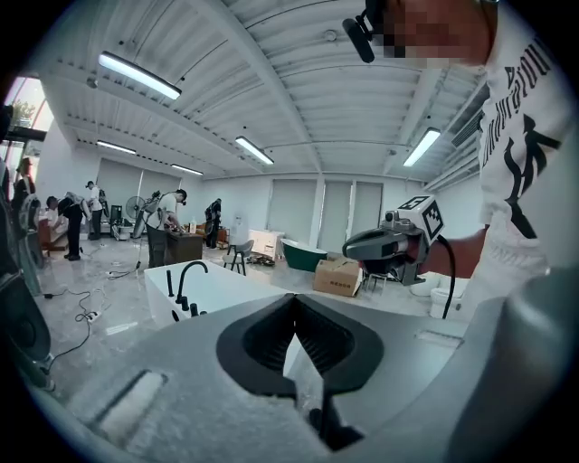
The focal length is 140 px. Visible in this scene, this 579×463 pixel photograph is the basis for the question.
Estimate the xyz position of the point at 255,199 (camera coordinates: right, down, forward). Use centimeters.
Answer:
(-122.5, -99.2, 476.8)

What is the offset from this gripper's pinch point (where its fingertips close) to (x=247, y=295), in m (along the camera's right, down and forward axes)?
(-0.379, 0.549, 0.987)

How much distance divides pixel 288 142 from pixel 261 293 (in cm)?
305.7

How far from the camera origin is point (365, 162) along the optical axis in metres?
3.076

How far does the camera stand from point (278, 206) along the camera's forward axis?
464.3 centimetres

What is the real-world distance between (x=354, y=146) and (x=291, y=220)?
2806 millimetres

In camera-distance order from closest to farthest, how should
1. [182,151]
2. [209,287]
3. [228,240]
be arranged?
[209,287] < [182,151] < [228,240]

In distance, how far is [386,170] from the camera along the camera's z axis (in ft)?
9.337

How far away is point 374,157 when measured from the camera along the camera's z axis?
108.76 inches

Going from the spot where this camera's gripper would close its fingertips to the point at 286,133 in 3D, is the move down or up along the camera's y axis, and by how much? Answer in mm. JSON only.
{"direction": "up", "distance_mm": 1982}

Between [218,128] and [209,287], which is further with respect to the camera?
[218,128]

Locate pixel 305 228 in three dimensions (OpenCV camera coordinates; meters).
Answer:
(0.499, 0.045, 4.325)

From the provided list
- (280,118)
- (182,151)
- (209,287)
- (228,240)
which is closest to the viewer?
(209,287)

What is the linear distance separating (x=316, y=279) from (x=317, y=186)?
2.838 metres

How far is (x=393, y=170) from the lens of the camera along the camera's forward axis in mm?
3009

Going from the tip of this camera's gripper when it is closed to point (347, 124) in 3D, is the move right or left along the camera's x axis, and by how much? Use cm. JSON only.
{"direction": "right", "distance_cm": 99.5}

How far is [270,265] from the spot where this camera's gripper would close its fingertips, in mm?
3708

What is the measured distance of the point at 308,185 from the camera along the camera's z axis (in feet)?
13.969

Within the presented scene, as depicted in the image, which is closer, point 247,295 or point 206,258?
point 247,295

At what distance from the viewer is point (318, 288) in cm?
248.5

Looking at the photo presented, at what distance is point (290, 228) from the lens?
4.494 metres

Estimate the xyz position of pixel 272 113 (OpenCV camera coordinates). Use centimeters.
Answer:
(-29.0, -194.7, 193.1)

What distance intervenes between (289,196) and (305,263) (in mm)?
2231

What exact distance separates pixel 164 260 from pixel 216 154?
333.0 cm

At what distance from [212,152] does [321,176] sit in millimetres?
3463

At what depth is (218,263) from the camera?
10.421ft

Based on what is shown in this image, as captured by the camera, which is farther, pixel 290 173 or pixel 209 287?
pixel 290 173
